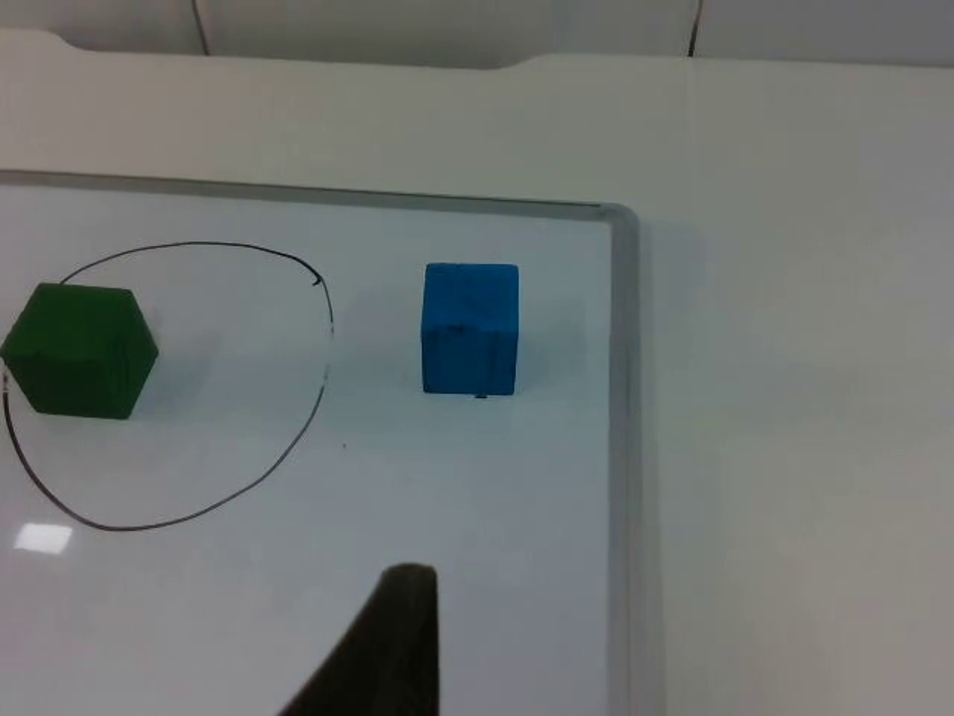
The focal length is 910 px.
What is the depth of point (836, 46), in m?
0.735
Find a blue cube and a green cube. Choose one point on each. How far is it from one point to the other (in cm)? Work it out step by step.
Blue cube: pixel (471, 299), depth ≈ 46.6 cm
Green cube: pixel (78, 351), depth ≈ 44.6 cm
Offset in the image plane ≈ 19.3 cm
Depth offset = 46.6 - 44.6 = 2.0 cm
Straight-line distance = √(offset in the image plane² + depth offset²) = √(19.3² + 2.0²) = 19.4 cm
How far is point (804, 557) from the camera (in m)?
0.430
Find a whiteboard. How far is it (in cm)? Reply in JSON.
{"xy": [206, 615], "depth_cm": 41.0}
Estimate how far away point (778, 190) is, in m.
0.612
